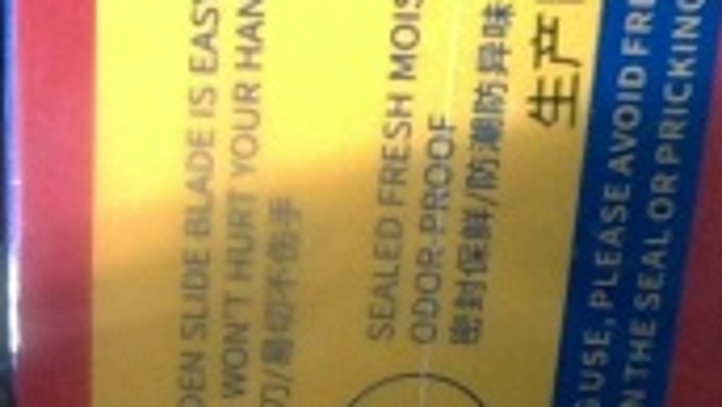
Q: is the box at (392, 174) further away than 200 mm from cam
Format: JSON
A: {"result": false}
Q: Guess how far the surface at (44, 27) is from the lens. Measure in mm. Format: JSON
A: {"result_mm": 63}
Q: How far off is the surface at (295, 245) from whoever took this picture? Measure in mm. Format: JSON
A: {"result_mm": 69}
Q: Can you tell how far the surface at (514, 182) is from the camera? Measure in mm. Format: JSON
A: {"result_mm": 70}
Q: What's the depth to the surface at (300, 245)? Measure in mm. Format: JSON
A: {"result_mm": 69}
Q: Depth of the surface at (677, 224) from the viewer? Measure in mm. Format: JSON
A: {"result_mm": 73}
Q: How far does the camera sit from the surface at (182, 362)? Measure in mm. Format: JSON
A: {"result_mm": 70}
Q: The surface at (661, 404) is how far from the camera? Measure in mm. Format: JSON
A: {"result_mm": 76}
